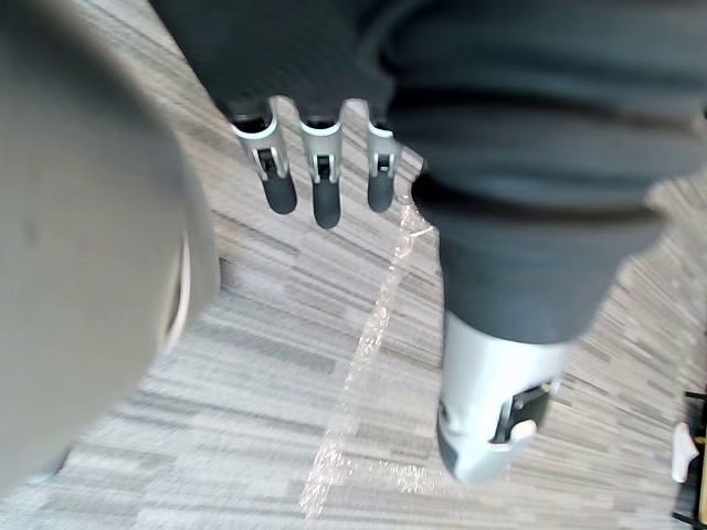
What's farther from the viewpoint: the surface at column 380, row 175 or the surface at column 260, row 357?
surface at column 260, row 357
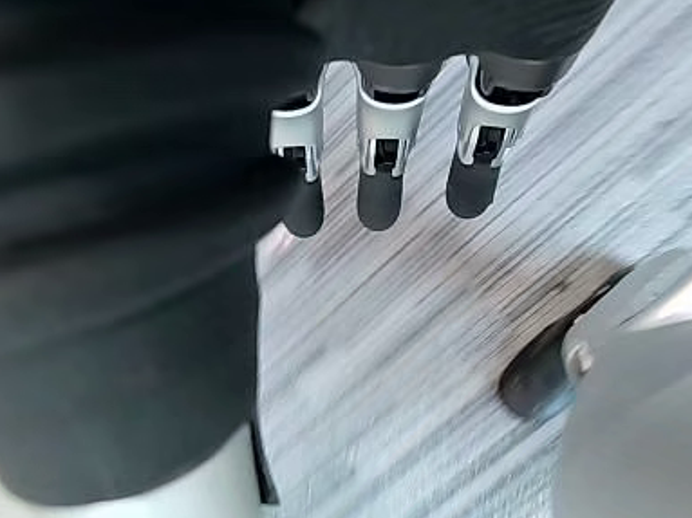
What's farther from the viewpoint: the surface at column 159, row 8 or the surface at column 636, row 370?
surface at column 636, row 370
